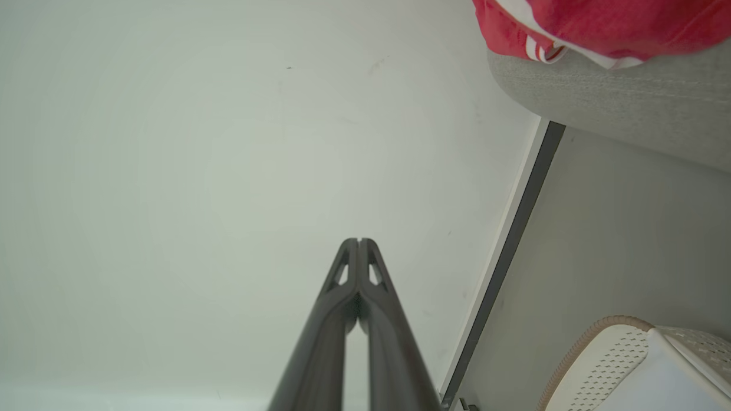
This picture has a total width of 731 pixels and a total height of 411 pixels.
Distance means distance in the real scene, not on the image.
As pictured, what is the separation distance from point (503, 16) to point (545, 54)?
0.044 metres

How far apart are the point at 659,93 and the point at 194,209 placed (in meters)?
0.750

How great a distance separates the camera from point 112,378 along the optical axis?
83.6 cm

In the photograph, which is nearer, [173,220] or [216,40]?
[216,40]

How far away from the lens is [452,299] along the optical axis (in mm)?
798

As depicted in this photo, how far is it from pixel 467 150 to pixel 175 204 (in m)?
0.667

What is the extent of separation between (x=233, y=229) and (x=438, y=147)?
0.511 m

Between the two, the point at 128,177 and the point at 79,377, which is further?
the point at 79,377

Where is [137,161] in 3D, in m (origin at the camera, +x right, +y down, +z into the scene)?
(-0.487, -0.095, 0.600)

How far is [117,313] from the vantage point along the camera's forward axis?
74.2 cm

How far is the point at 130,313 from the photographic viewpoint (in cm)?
74.7

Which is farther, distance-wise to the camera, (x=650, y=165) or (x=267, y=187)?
(x=267, y=187)

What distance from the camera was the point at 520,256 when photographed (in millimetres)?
760

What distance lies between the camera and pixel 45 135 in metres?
0.560

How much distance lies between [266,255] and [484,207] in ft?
1.814

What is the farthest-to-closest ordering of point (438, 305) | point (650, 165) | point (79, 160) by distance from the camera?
point (438, 305)
point (79, 160)
point (650, 165)

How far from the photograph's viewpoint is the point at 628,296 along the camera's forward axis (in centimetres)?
46.6

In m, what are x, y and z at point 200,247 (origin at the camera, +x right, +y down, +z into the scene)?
(-0.408, 0.105, 0.689)

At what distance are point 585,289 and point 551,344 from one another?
161 mm

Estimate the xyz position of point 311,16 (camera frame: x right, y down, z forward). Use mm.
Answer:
(-97, -336, 528)

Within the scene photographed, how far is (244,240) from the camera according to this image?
68.8cm

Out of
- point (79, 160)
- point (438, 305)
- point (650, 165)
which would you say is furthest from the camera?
point (438, 305)

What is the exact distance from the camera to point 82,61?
1.713ft
